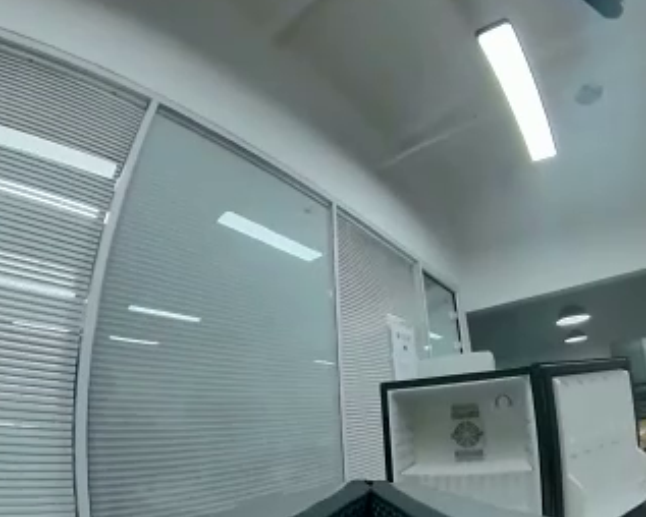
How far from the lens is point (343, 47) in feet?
7.076

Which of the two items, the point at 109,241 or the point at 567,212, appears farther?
the point at 567,212

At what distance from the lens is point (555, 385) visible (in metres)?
0.543

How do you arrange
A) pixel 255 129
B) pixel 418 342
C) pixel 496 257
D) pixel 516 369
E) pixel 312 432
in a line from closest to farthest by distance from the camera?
1. pixel 516 369
2. pixel 312 432
3. pixel 255 129
4. pixel 418 342
5. pixel 496 257

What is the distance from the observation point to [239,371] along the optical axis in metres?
1.112

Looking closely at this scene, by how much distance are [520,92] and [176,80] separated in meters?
1.866

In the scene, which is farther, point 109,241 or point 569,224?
point 569,224

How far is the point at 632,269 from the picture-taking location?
1.983 metres

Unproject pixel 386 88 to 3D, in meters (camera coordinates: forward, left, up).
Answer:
(2.399, -0.469, 1.385)

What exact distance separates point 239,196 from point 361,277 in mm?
878

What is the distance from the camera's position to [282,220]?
62.31 inches

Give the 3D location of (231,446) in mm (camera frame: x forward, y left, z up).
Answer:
(964, 351, -659)

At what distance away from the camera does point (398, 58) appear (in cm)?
216.9

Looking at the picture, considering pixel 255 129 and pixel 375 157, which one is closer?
pixel 255 129

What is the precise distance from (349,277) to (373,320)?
0.308m

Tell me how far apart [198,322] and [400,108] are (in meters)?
2.354

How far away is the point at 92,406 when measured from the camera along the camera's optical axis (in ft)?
2.392

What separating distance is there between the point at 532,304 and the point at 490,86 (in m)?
2.091

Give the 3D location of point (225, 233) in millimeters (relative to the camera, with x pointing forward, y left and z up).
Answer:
(1304, 407, 112)

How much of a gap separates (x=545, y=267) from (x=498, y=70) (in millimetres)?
1975

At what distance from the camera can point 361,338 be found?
5.555 ft

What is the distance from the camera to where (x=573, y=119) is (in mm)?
2200

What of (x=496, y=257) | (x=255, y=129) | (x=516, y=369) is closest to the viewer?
(x=516, y=369)
